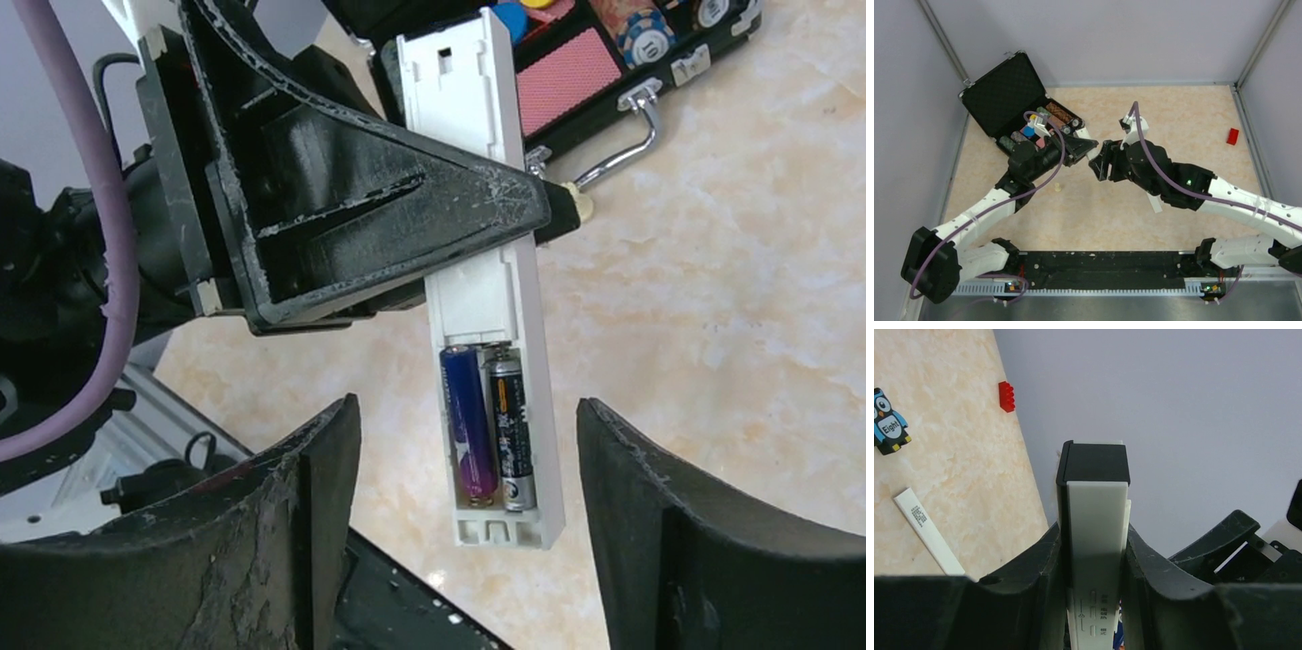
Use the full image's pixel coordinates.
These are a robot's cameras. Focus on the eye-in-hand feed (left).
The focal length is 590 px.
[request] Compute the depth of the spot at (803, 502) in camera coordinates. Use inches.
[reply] 13.3 inches
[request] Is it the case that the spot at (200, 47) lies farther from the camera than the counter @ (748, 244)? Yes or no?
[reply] No
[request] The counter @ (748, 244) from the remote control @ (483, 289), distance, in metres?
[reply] 0.313 metres
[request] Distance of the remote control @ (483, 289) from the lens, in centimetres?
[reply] 16.2 centimetres
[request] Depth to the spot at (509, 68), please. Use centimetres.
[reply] 16.5 centimetres
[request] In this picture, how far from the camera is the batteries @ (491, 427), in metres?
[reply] 0.166 metres
